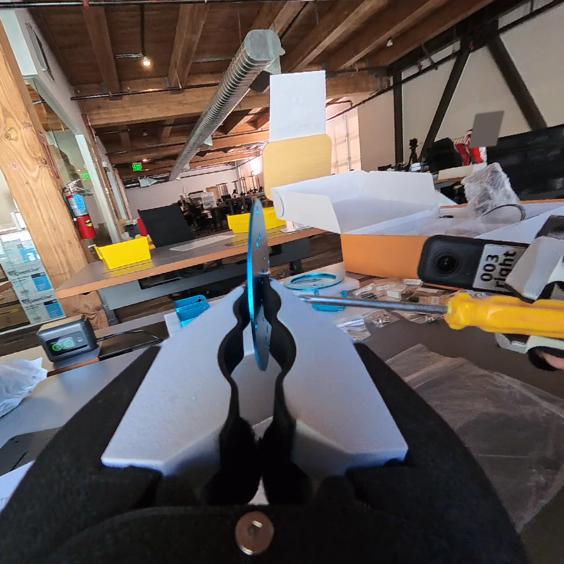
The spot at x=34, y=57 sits 327 cm from the camera.
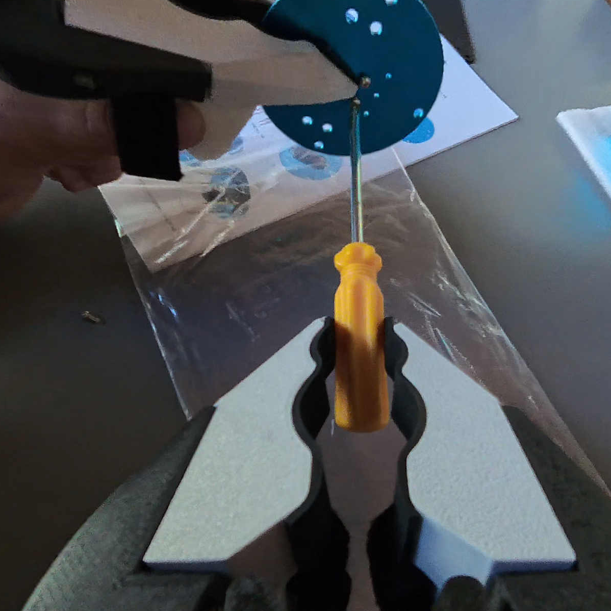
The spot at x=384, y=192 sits 27 cm from the camera.
